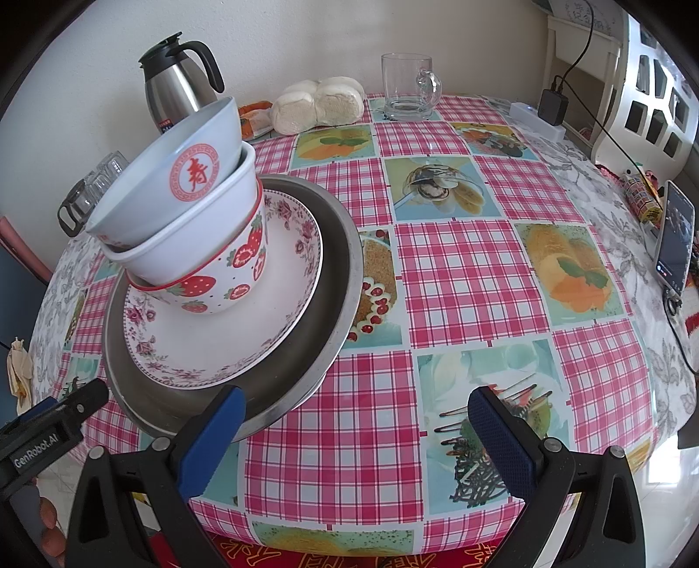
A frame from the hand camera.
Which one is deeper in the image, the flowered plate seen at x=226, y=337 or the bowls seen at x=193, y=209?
the flowered plate
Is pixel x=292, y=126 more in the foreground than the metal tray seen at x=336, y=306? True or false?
false
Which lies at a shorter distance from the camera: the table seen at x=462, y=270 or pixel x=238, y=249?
pixel x=238, y=249
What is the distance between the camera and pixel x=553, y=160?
approximately 28.5 cm
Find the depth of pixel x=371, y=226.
approximately 24.9 cm
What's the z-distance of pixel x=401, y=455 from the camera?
approximately 15.5 cm
